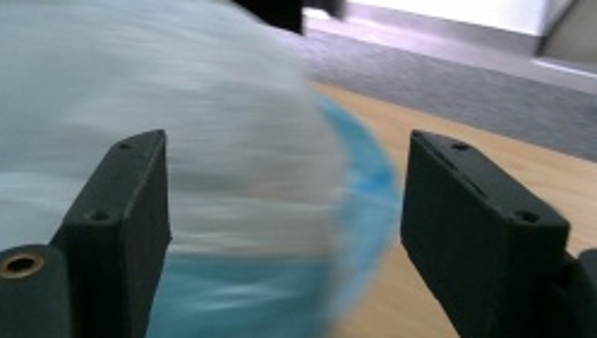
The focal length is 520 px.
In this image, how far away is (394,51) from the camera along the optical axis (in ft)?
6.038

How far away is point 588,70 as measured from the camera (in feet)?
5.330

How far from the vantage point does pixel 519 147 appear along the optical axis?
442mm

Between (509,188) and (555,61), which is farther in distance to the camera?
(555,61)

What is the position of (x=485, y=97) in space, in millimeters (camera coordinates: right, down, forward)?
(540, -212, 1579)

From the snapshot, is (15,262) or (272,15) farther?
(272,15)

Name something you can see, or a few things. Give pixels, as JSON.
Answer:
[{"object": "blurred bag", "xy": [32, 94]}]

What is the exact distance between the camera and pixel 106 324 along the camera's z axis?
0.247 ft

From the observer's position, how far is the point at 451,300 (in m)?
0.095

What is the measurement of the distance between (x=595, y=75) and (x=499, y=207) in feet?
5.705

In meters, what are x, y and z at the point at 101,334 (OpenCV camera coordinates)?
(-0.029, 0.025, 0.076)

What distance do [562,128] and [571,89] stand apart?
0.199m

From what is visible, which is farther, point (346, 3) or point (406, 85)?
point (346, 3)

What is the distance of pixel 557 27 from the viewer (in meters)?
1.829

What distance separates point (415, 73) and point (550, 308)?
67.43 inches

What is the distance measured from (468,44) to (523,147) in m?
1.453

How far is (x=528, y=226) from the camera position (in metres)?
0.077

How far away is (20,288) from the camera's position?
6.3 centimetres
